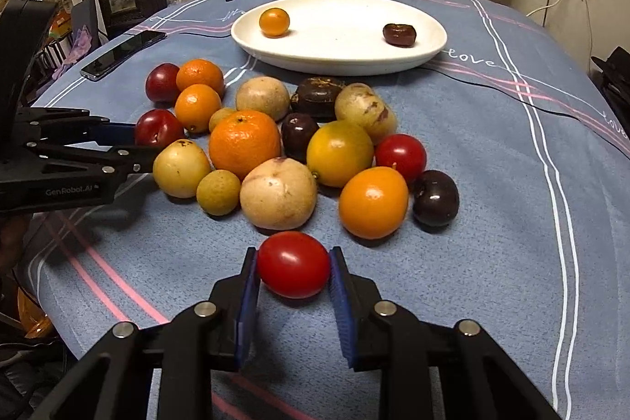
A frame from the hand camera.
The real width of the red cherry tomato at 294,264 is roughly 28 millimeters.
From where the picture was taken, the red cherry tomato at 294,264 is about 104 millimeters away.
